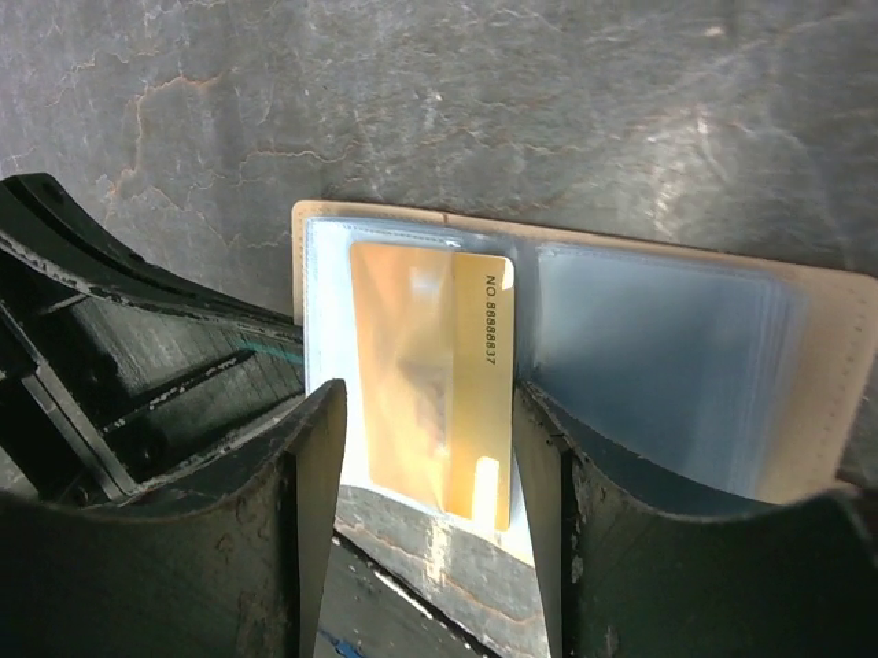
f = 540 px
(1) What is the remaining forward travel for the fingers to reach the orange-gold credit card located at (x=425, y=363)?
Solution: 12 mm from the fingertips.
